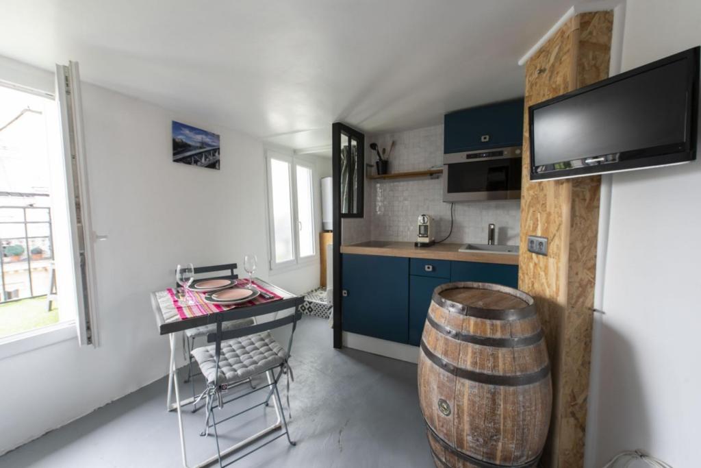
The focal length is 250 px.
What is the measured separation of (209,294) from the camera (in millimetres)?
1619

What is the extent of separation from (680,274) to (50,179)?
10.5ft

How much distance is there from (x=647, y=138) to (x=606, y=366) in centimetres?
94

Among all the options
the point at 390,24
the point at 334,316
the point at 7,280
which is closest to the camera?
the point at 390,24

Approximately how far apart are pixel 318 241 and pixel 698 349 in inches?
143

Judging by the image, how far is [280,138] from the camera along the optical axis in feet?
9.79

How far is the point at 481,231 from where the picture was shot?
247cm

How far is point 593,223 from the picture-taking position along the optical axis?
3.76 feet

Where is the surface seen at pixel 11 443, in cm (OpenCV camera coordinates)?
(-191, 118, 143)

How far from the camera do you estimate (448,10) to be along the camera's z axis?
1.12 metres

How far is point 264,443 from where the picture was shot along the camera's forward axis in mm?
1477

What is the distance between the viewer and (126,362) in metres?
1.89

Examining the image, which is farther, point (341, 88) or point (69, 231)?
point (341, 88)

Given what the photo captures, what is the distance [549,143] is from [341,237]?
176 centimetres

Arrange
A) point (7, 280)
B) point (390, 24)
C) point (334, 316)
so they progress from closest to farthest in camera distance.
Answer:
point (390, 24) < point (7, 280) < point (334, 316)

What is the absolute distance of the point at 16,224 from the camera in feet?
5.13

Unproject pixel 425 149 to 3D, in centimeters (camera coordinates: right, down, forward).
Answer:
(79, -90, 269)

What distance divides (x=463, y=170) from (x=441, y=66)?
0.95 metres

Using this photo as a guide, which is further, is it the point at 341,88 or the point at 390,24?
the point at 341,88

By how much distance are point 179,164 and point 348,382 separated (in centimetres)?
233

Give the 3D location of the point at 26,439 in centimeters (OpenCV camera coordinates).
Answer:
(-188, 119, 147)

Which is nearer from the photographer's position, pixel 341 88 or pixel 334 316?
pixel 341 88

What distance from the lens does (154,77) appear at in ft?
5.32
